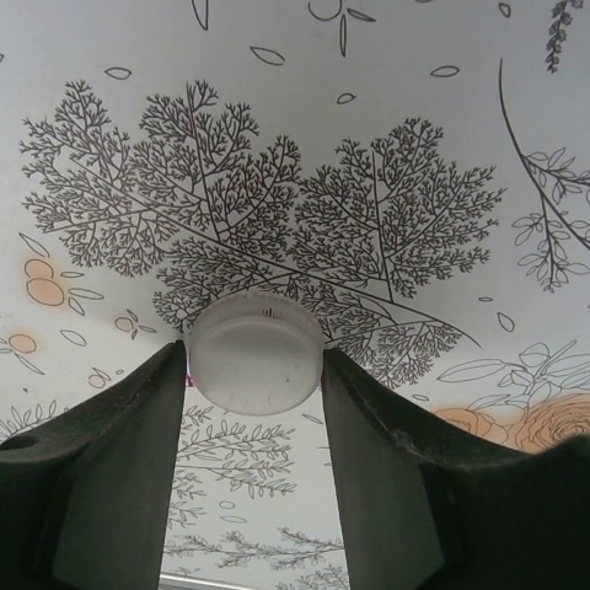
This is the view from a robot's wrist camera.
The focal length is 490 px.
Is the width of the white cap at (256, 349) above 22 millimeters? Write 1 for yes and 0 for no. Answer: 1
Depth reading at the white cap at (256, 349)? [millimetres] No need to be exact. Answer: 134 millimeters
